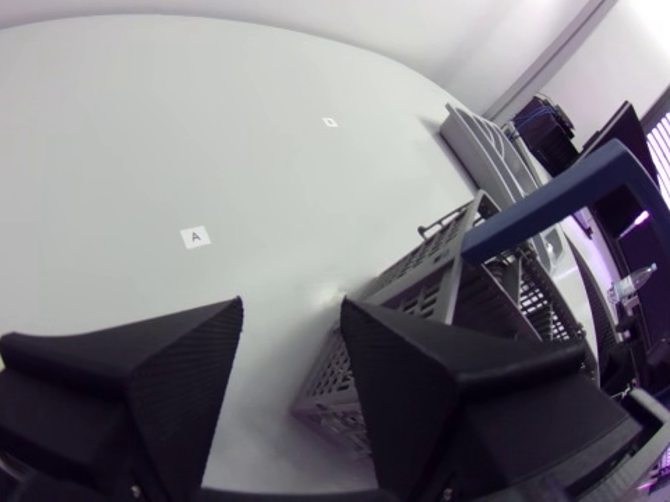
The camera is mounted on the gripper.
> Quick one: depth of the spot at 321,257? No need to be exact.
The camera is 25 cm from the spot at 321,257.
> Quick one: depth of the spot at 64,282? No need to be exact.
The camera is 13 cm from the spot at 64,282.
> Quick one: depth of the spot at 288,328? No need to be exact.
The camera is 21 cm from the spot at 288,328.
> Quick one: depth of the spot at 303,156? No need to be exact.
The camera is 30 cm from the spot at 303,156.
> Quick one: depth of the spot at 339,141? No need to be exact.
The camera is 35 cm from the spot at 339,141.
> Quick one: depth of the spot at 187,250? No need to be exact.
The camera is 19 cm from the spot at 187,250.
